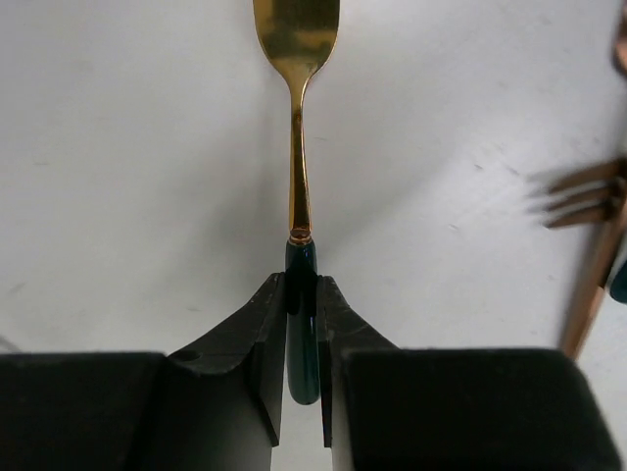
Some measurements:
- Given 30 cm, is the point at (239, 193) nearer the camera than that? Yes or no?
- Yes.
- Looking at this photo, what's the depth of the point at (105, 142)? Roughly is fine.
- 14 cm.
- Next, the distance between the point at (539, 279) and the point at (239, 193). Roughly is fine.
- 13 cm.
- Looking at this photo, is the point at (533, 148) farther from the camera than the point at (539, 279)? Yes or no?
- No.
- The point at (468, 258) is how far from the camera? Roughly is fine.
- 16 cm.
